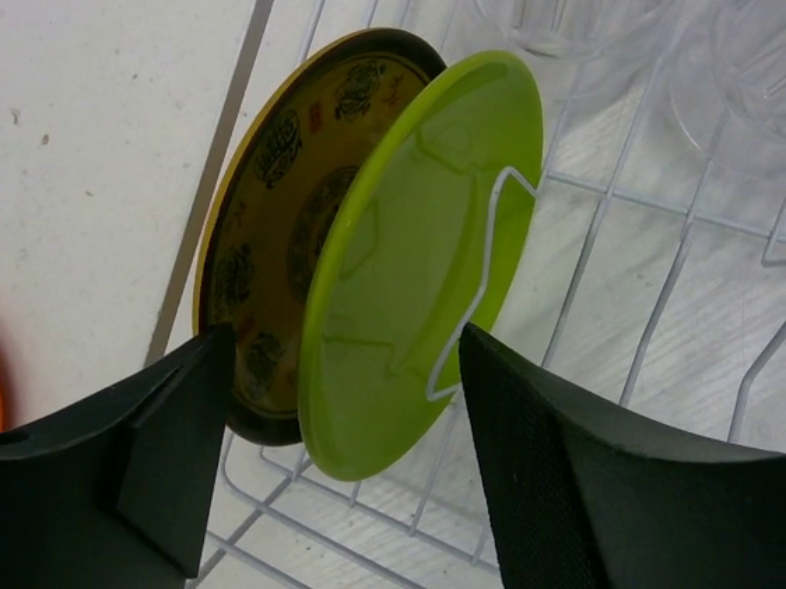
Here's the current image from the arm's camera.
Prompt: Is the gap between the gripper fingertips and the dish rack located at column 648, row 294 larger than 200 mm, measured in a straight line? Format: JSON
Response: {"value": false}

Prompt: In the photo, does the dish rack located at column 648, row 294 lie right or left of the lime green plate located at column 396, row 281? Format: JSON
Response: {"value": "right"}

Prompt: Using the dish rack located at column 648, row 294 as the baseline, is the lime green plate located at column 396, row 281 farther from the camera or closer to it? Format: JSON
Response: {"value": "closer"}

